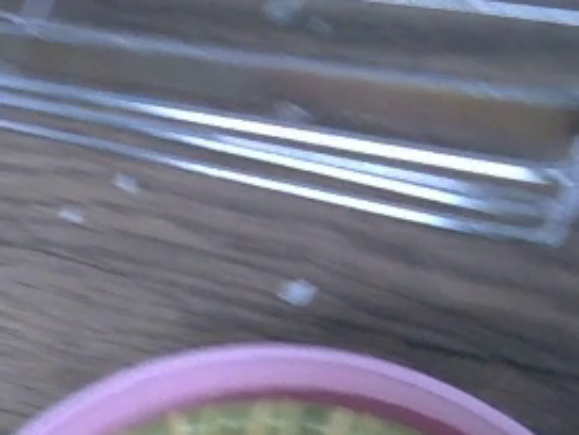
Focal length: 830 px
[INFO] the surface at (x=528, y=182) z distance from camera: 26.6 centimetres.
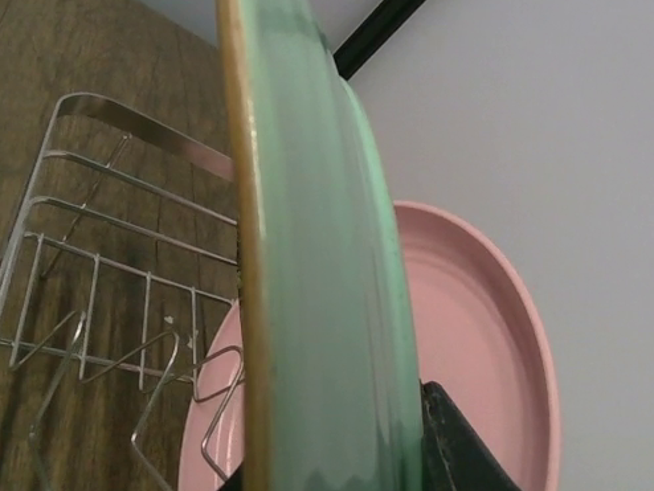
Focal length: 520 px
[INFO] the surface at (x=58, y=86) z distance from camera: 38.9 centimetres.
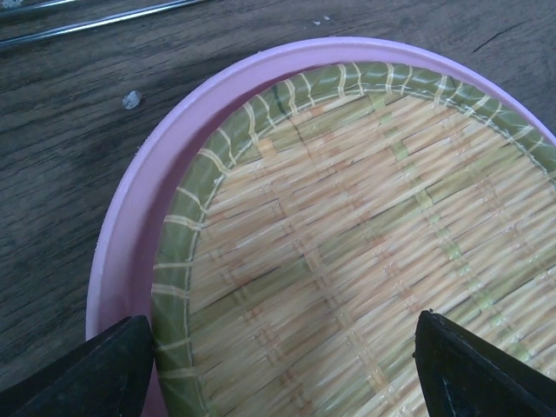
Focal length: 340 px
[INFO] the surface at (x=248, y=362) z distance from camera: 10.8 centimetres.
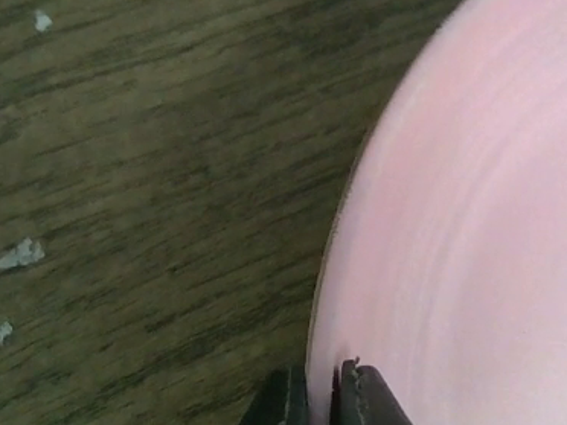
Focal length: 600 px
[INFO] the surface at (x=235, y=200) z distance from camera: 13.9 centimetres.
